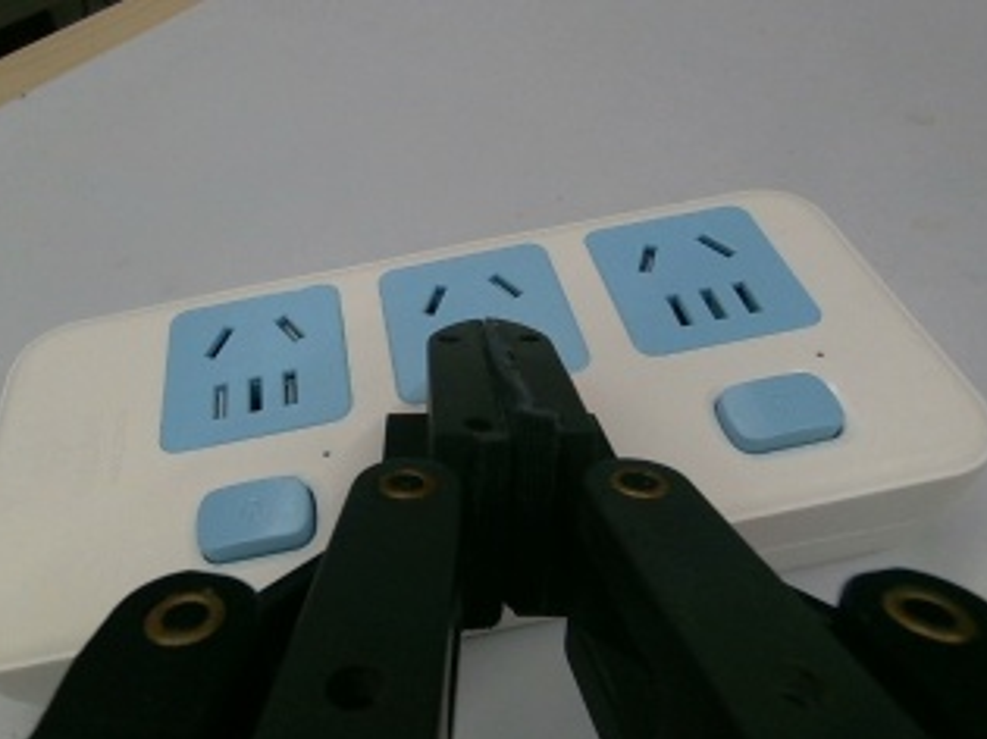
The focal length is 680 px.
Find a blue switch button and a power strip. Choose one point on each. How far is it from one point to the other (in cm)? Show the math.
Blue switch button: at (778, 414), depth ≈ 10.7 cm
Power strip: at (189, 433), depth ≈ 11.9 cm
Offset across the image ≈ 9.7 cm
Depth offset = 11.9 − 10.7 = 1.2 cm
Distance = √(offset across the image² + depth offset²) = √(9.7² + 1.2²) = 9.8 cm
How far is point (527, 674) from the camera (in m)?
0.115
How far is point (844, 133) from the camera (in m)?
0.194
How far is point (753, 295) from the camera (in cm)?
12.4
